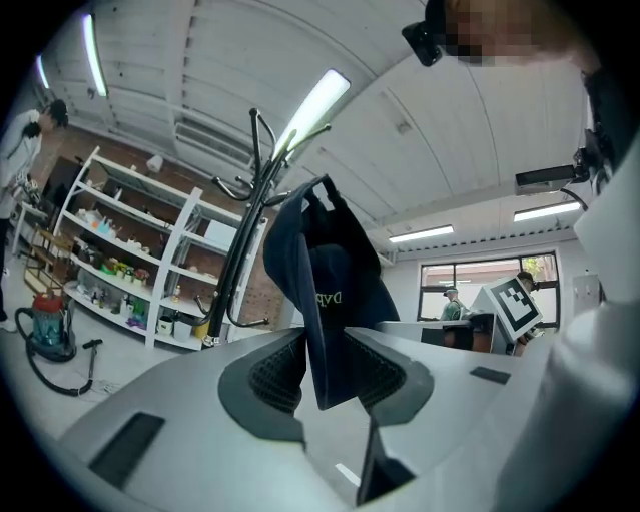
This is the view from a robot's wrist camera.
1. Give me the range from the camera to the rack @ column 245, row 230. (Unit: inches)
15.1 inches or so.
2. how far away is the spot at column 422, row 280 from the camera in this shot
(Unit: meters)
I'd estimate 3.828 meters.
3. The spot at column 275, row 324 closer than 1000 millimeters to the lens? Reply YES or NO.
NO.
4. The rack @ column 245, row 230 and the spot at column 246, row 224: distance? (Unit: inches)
About 0.7 inches apart.
